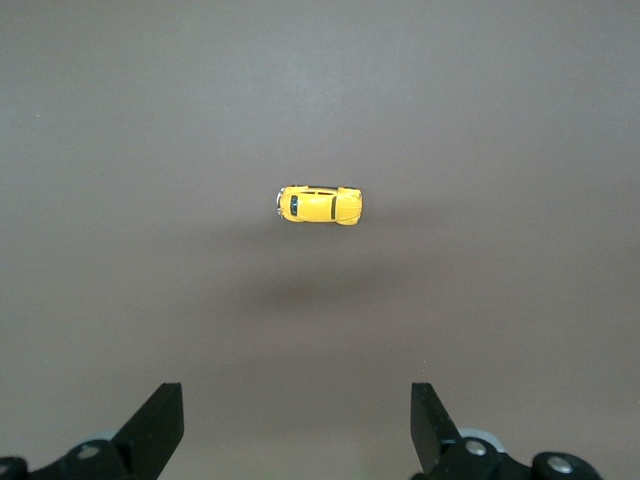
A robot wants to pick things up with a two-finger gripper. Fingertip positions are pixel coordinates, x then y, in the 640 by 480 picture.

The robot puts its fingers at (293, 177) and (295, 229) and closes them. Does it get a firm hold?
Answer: Yes

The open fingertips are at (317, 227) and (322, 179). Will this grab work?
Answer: Yes

